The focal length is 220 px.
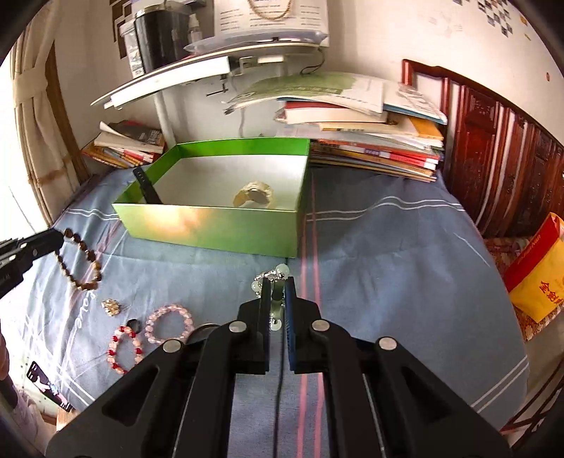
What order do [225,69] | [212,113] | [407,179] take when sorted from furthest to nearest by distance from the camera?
[212,113], [407,179], [225,69]

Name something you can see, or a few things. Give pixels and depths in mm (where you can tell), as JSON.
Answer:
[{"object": "red-and-pink bracelet", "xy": [123, 349]}, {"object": "gold brooch", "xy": [111, 307], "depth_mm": 201}, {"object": "pale green bead bracelet", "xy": [277, 294]}, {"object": "pink bead bracelet", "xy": [169, 323]}]

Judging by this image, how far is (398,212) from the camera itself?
287 millimetres

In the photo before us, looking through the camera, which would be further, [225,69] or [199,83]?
[199,83]

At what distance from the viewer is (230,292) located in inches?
9.03

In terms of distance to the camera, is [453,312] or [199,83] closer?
[453,312]

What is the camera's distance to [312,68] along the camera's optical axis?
1.252ft

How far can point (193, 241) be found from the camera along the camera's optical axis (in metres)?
0.270

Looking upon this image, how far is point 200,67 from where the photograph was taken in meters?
0.235

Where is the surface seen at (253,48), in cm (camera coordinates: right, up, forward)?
(-3.5, 25.2, 22.4)

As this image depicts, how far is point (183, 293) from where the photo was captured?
0.754ft

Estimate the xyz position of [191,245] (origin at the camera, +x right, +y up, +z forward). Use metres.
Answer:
(-0.118, -0.022, 0.277)

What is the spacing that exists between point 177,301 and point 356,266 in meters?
0.211

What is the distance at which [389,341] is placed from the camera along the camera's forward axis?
0.066 m

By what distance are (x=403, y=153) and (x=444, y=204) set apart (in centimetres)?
12.0

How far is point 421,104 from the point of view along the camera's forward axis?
0.261 metres

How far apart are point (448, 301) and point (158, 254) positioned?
0.385 m

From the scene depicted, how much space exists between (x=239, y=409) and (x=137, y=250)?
0.266 metres
